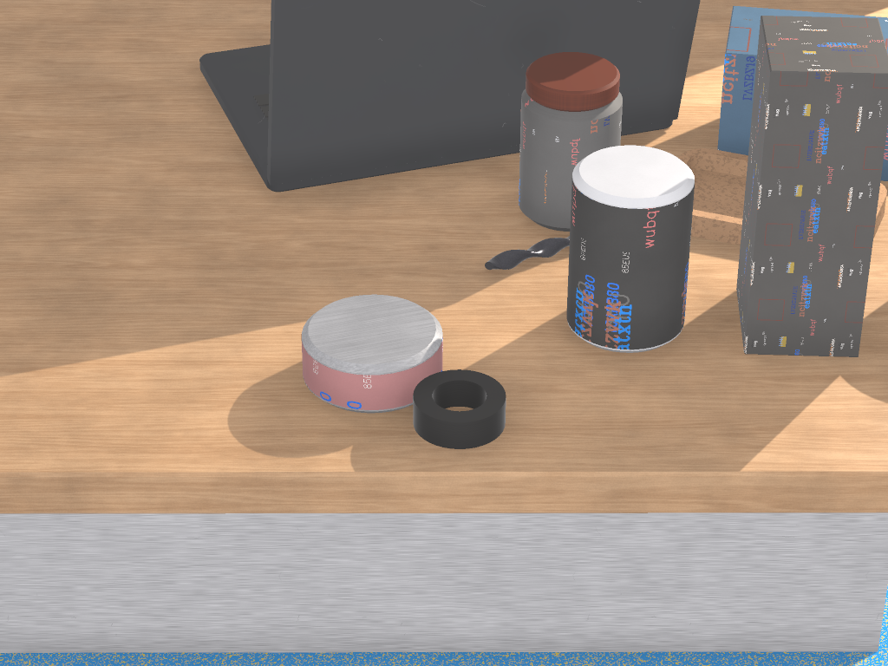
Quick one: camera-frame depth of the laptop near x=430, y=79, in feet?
Estimated at 5.0 feet.
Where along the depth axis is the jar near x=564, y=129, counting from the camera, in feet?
Approximately 4.8 feet.
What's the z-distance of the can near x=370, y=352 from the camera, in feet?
The depth is 4.3 feet.
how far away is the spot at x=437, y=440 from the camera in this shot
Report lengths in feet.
Estimated at 4.2 feet.
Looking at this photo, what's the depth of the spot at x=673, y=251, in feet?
Somewhere near 4.4 feet.
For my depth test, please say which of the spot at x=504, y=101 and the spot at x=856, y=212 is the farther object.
The spot at x=504, y=101 is more distant.
